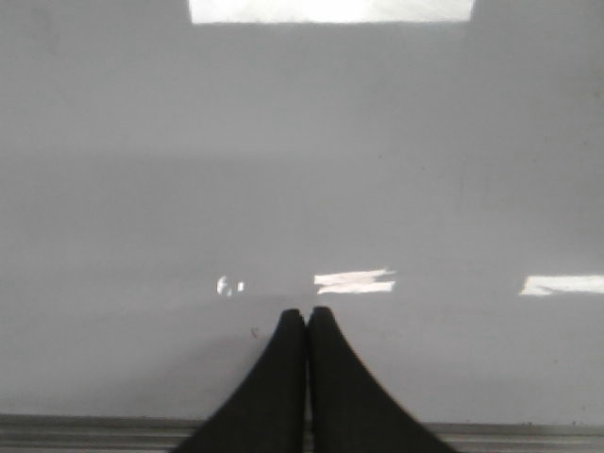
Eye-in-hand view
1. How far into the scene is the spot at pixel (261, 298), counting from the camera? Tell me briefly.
Looks like 15.1 cm.
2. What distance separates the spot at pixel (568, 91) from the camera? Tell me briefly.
About 15.6 cm from the camera.
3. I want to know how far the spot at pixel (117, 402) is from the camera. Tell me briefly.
About 14.5 cm.
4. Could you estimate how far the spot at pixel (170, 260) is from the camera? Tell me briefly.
Close to 15.0 cm.
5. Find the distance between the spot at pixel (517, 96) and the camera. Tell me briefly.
About 15.5 cm from the camera.
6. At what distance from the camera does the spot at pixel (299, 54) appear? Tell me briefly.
15.2 cm, roughly.
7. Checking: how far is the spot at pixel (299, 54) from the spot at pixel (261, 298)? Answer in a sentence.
I get 8.1 cm.
